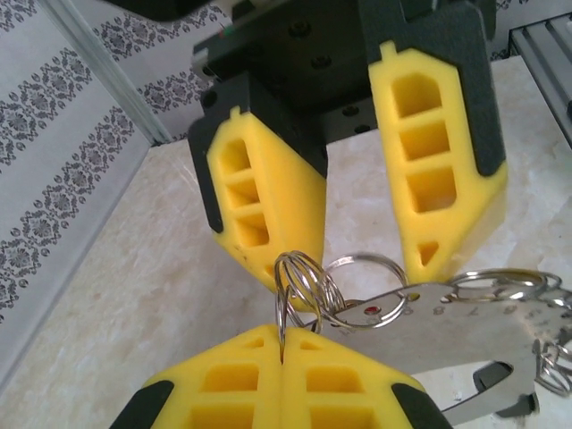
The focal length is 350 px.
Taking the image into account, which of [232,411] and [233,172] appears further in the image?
[233,172]

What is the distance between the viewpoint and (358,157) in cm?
49.9

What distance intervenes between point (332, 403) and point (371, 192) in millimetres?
406

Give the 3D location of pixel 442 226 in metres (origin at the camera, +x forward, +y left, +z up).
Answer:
(0.083, -0.039, -0.002)

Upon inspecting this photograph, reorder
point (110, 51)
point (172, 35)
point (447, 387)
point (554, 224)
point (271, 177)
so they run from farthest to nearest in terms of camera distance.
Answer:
point (110, 51) > point (172, 35) > point (554, 224) > point (447, 387) > point (271, 177)

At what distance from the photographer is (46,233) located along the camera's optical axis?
1.946ft

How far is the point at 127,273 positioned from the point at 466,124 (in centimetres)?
54.2

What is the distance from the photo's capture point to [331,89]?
0.130 m

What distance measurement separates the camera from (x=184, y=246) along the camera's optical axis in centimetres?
52.1

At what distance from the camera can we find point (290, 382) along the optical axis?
6.5 cm

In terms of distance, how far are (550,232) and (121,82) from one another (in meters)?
0.790

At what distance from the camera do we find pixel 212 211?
0.114m

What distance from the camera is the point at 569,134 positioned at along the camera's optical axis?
15.26 inches

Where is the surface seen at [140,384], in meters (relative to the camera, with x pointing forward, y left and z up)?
(0.394, 0.157, -0.189)

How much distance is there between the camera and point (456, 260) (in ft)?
0.285

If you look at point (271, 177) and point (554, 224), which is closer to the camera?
point (271, 177)

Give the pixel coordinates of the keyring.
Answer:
(508,274)
